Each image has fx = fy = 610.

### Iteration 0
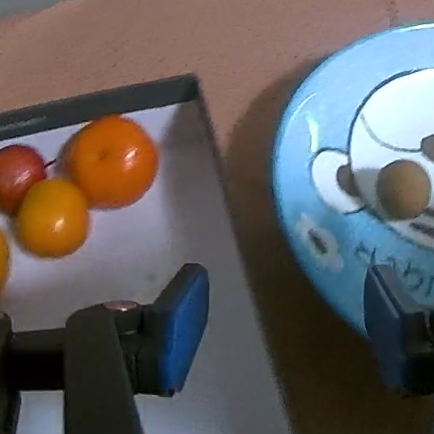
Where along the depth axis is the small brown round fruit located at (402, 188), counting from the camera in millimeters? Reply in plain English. 250 mm, roughly.

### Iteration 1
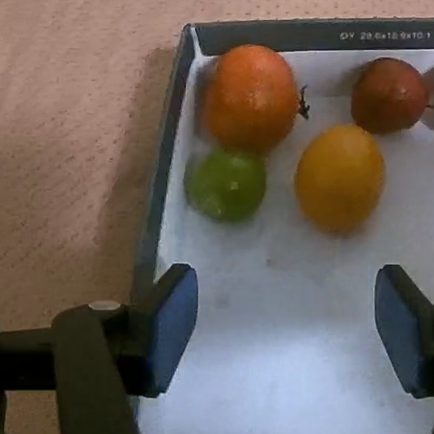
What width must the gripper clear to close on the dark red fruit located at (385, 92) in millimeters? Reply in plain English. The dark red fruit located at (385, 92): about 32 mm.
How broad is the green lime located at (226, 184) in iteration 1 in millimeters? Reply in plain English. 29 mm, roughly.
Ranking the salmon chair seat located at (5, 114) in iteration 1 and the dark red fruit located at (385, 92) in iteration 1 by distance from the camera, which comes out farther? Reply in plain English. The salmon chair seat is more distant.
